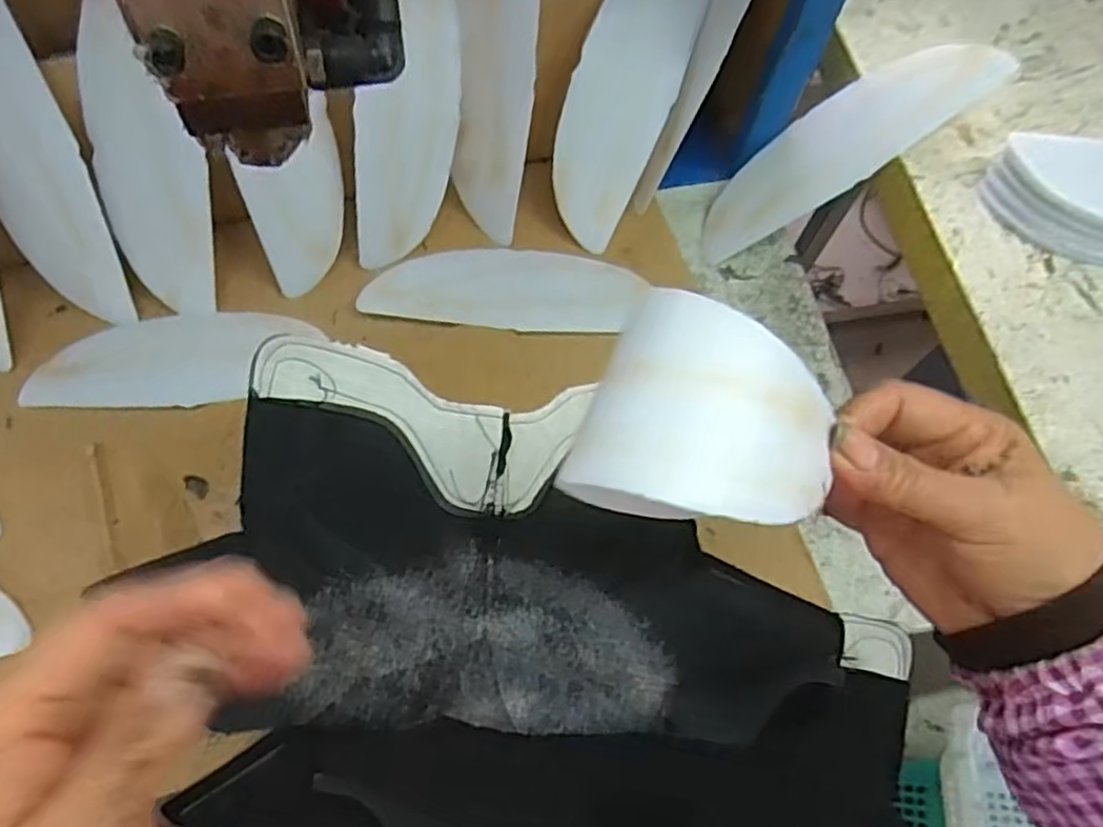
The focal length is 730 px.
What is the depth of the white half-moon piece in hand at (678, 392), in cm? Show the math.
Endpoints: (557, 476), (832, 476)
Actual size ≈ 9.5 cm
Apparent size = 832 - 557 = 275 px
Distance = focal length · actual size / apparent size = 730 · 9.5 / 275 = 25.2 cm
